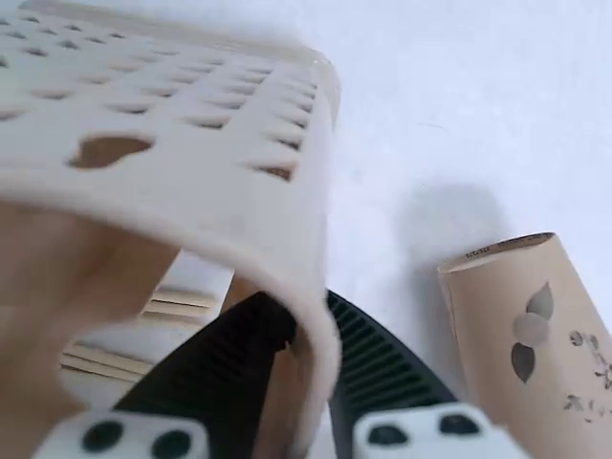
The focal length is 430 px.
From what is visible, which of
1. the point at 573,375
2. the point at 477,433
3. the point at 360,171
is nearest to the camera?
the point at 477,433

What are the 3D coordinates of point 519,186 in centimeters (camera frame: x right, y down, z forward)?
(10.4, -2.2, 22.0)

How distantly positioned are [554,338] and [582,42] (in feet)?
0.49

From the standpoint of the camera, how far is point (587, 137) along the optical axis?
0.22 meters

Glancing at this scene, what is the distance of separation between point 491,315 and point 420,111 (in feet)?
0.34

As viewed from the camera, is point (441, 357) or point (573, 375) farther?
point (441, 357)

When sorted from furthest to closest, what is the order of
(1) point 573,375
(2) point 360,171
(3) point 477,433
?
1. (2) point 360,171
2. (1) point 573,375
3. (3) point 477,433

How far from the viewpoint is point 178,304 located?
0.23 metres

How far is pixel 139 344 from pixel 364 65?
0.19 meters

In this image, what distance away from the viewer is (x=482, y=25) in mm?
213

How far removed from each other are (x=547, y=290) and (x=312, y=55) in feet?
0.49

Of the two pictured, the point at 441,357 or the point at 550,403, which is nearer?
the point at 550,403

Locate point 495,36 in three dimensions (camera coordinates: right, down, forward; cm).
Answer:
(8.9, -9.5, 21.4)

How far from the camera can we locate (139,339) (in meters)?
0.23

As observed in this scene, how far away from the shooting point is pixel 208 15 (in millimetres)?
211

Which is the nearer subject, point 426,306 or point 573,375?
point 573,375

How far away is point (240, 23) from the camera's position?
0.695 feet

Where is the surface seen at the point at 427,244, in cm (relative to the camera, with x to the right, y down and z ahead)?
(5.8, 0.7, 22.2)

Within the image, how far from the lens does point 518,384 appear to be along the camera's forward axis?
0.17m

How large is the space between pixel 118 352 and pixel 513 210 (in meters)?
0.22

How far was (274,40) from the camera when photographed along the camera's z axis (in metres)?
0.21

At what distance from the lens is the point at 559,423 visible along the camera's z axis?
0.16 m

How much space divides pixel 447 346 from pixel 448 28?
161 mm
